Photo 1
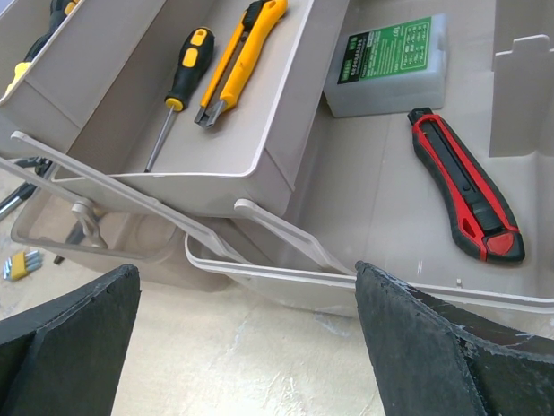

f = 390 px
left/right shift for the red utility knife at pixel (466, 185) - Right by 16cm.
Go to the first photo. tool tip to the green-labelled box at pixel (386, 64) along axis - 26cm.
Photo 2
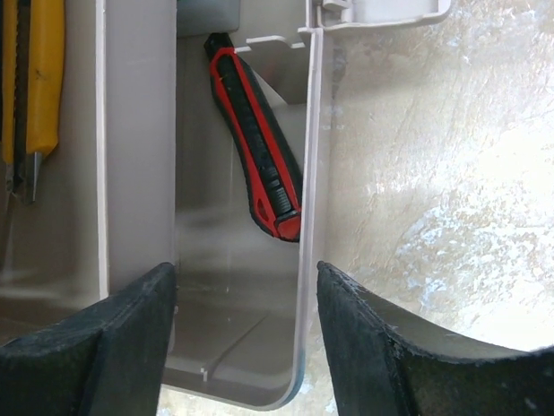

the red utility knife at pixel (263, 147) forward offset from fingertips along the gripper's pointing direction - 12cm.
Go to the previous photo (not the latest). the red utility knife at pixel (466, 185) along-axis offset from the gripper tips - 12cm.
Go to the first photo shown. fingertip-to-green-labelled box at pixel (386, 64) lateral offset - Right by 13cm.
